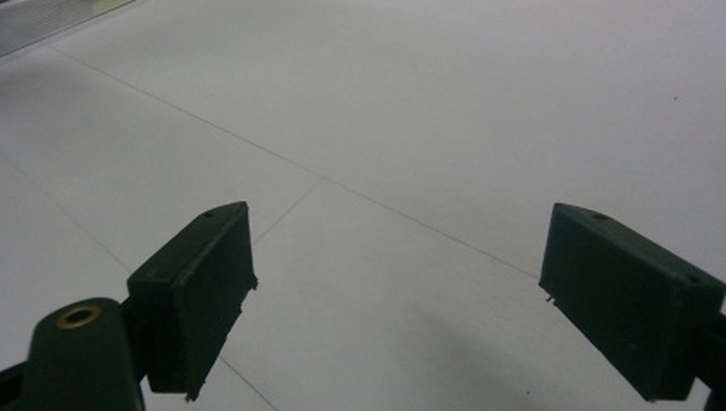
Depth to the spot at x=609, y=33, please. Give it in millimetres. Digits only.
262

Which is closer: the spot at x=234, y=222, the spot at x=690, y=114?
spot at x=234, y=222

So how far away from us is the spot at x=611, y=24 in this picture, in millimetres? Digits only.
270

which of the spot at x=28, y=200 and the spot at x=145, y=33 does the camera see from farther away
spot at x=145, y=33

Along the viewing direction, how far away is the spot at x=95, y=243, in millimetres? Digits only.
182

